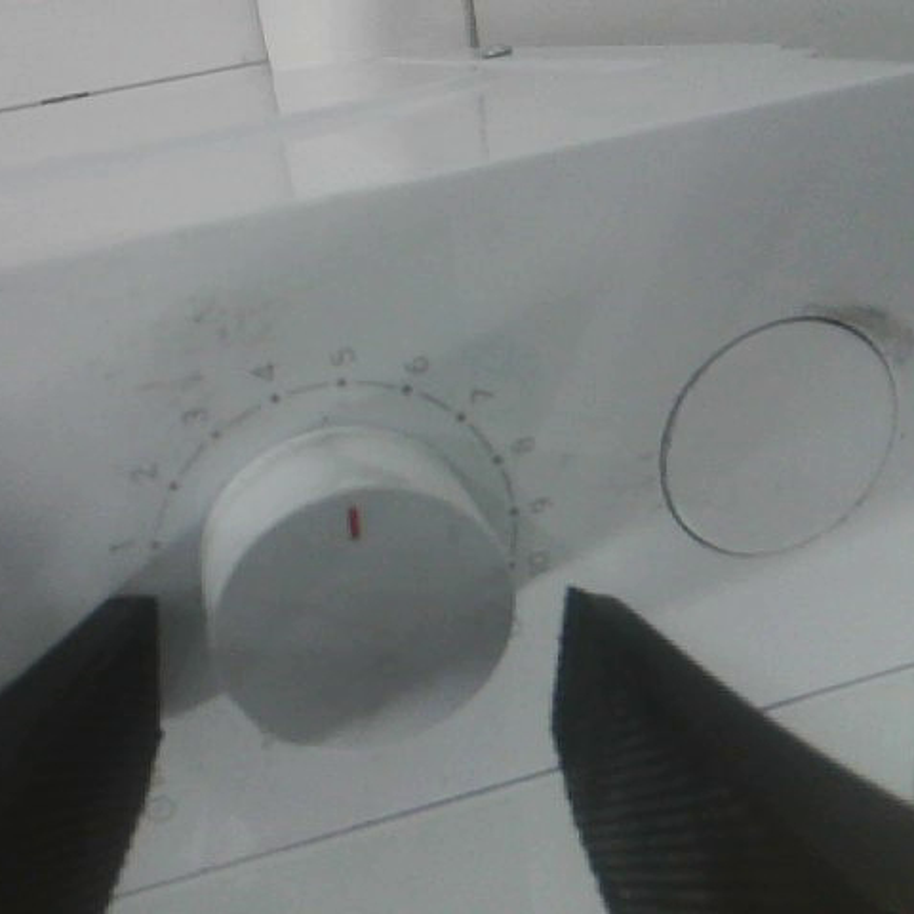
1. Measured side to side, is the flat round white disc near (x=781, y=438) larger than 7cm? True or false?
false
